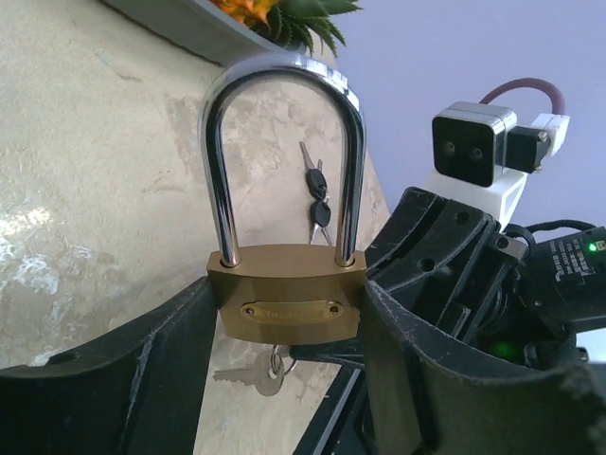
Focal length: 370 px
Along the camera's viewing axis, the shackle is 88 mm out.
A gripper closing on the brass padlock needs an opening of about 45 mm.
